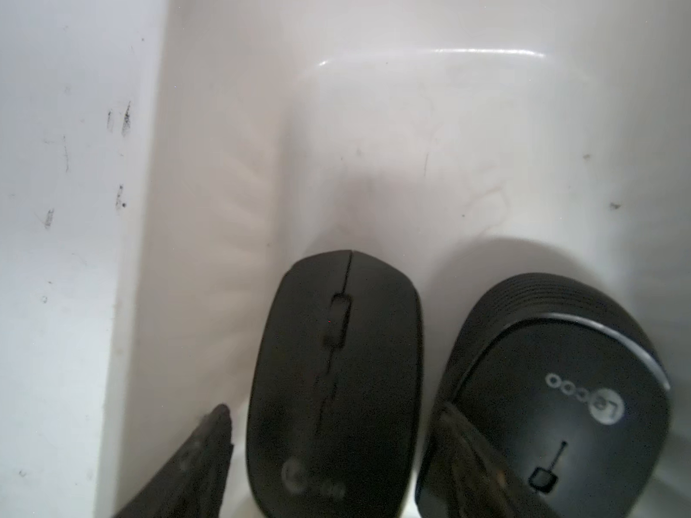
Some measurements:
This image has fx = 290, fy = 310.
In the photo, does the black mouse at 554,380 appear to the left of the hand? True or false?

false

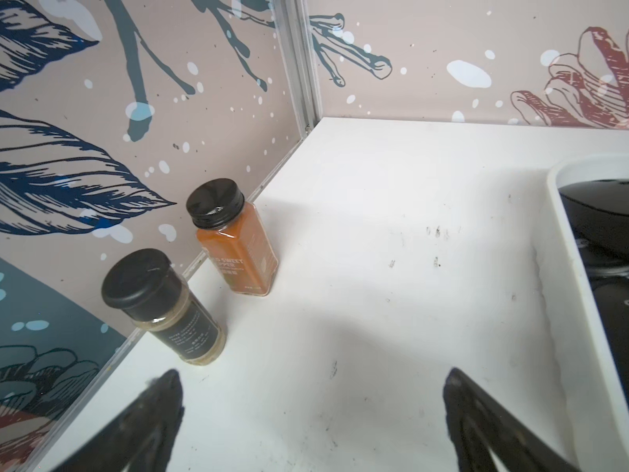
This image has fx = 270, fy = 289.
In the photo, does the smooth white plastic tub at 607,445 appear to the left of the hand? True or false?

false

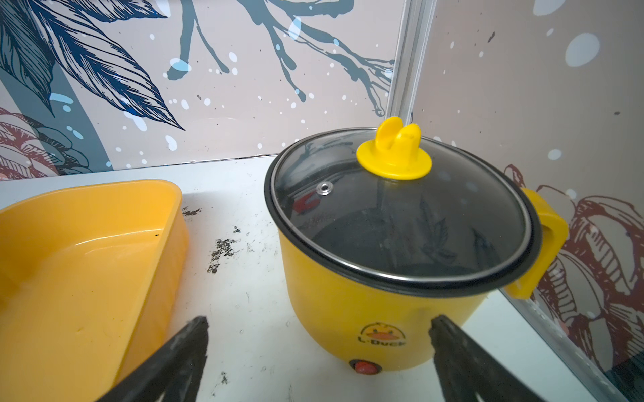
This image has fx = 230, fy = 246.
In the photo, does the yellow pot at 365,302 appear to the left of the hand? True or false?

false

